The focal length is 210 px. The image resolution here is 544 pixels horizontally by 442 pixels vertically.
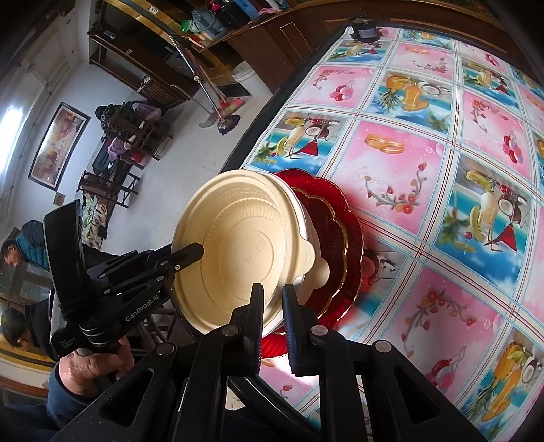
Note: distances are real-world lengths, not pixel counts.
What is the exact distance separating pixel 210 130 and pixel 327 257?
7.369 ft

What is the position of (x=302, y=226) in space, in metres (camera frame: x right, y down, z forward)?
(0.023, -0.006, 0.141)

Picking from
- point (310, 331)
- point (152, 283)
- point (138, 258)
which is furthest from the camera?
point (138, 258)

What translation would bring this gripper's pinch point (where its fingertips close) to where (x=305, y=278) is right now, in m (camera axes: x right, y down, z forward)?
(0.023, -0.008, 0.005)

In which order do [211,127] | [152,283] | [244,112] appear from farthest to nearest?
[211,127], [244,112], [152,283]

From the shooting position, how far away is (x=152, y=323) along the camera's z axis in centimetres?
102.8

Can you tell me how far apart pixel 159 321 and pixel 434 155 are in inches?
67.90

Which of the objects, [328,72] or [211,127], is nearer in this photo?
[328,72]

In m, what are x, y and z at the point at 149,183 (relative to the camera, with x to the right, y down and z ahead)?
(-1.678, -0.724, 2.540)

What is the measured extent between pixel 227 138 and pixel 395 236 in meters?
1.872

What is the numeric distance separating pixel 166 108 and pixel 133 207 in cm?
220.0

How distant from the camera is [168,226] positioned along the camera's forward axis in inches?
74.55

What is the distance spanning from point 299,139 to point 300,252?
0.227 meters

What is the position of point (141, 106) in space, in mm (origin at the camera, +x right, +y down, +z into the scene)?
(-2038, -2053, 2413)

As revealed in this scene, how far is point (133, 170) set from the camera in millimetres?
3189

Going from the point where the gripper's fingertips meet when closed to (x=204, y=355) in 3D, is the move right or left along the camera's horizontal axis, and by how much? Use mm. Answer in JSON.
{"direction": "left", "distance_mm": 23}

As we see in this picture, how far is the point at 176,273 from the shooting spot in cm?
19.7

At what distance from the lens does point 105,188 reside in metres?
2.706

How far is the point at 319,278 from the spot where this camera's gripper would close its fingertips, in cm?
3.9

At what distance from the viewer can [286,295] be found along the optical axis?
0.108 meters

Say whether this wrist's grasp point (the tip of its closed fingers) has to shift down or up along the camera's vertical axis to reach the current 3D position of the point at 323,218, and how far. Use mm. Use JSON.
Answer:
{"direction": "up", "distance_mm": 54}

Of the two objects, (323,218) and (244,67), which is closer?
(323,218)

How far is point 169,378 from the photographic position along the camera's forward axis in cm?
5.1

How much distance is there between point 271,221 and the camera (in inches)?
7.57

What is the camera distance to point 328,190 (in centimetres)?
20.2

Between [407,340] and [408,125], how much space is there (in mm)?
259

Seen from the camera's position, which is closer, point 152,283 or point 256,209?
point 152,283
